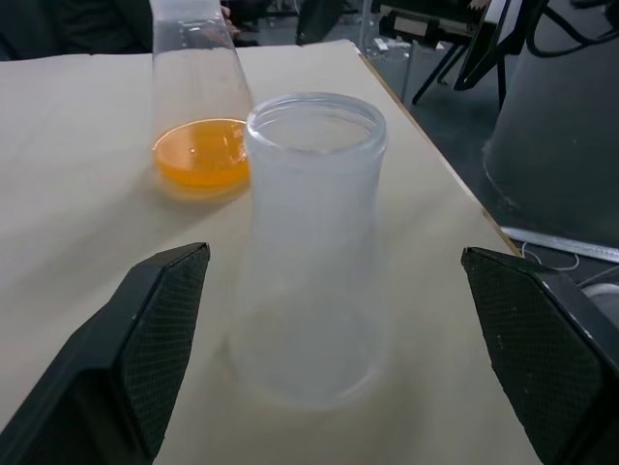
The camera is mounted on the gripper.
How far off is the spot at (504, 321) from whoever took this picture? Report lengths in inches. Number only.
3.2
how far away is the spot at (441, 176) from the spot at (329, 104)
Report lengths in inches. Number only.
9.4
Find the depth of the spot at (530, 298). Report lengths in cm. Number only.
7.1
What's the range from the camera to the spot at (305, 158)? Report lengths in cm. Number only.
10.9
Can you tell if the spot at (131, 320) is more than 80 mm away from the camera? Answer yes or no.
No.
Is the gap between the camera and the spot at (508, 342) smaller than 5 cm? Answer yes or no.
No.
